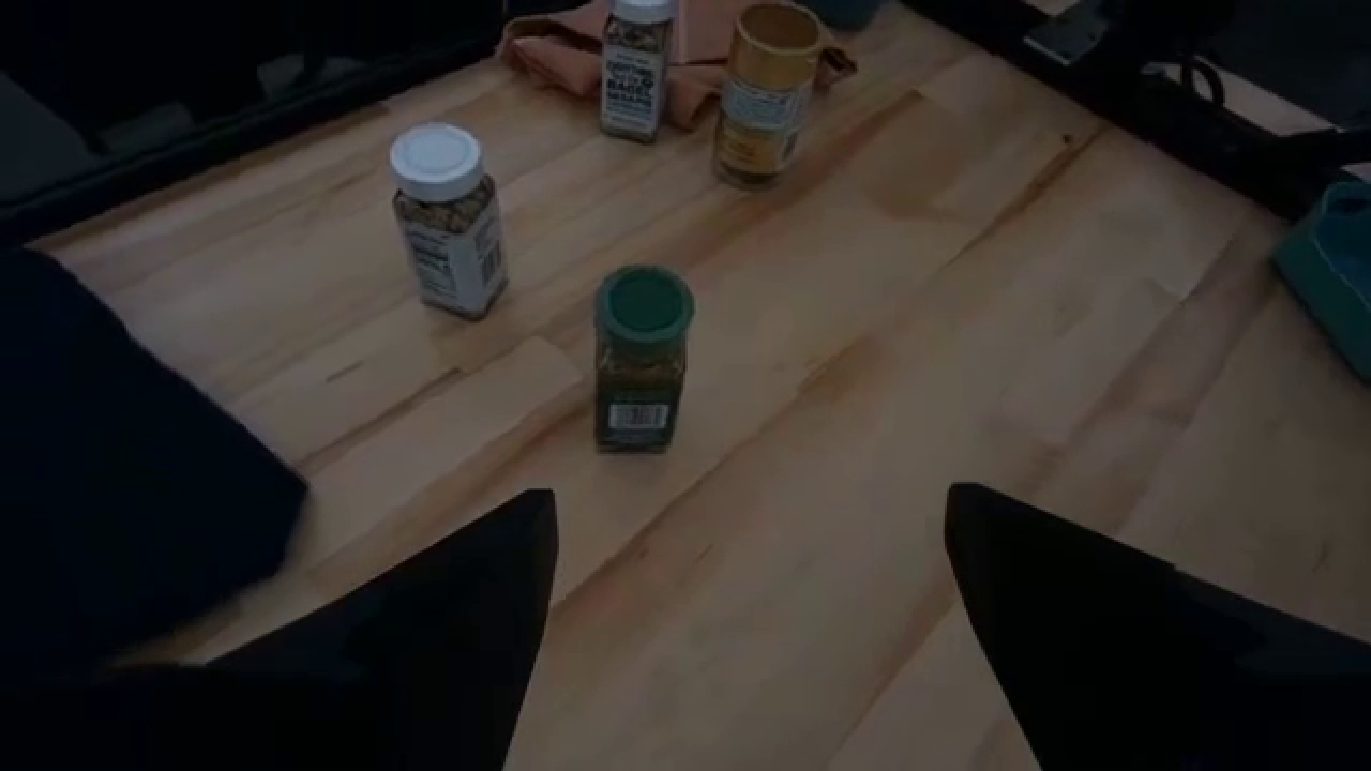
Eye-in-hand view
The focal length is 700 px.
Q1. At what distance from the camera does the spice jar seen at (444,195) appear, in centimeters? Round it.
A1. Roughly 35 cm.

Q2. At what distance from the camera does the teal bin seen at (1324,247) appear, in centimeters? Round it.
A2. Roughly 52 cm.

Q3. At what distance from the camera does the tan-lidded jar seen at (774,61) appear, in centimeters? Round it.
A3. Roughly 43 cm.

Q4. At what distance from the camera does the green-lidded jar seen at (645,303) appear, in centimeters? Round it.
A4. Roughly 31 cm.

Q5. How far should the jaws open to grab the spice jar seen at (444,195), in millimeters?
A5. Roughly 52 mm.

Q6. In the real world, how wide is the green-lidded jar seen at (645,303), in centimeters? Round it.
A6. Roughly 4 cm.

